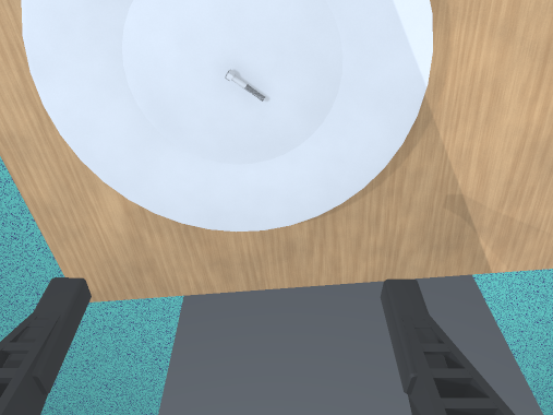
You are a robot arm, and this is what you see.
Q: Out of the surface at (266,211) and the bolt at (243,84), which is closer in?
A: bolt at (243,84)
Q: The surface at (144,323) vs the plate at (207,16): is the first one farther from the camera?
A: Yes.
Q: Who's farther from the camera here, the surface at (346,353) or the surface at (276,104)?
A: surface at (346,353)
